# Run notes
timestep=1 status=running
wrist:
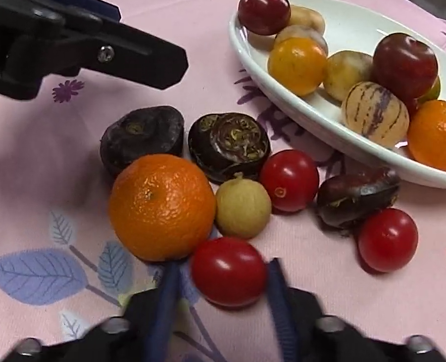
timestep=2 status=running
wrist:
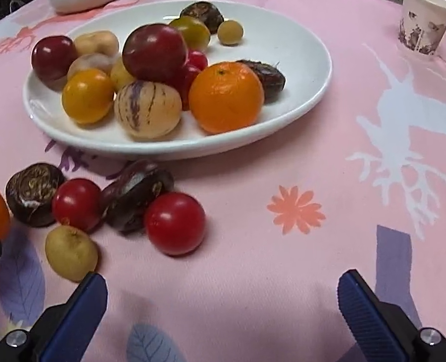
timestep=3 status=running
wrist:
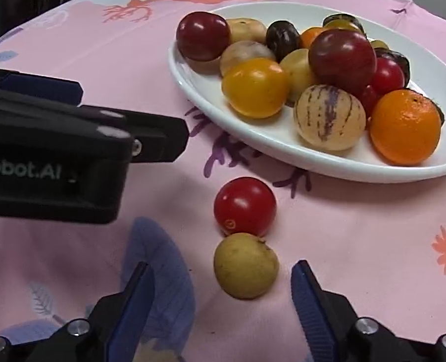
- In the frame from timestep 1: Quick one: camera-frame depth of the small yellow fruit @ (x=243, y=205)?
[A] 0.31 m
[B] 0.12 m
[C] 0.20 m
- B
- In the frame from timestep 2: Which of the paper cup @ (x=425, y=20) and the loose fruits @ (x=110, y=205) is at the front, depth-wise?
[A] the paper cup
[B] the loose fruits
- B
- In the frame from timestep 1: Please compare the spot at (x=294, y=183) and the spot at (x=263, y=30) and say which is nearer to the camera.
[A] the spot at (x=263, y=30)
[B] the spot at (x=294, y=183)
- B
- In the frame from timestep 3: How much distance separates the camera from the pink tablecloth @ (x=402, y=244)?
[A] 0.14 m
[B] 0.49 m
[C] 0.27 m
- A
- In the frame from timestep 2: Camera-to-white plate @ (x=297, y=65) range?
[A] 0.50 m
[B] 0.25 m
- B
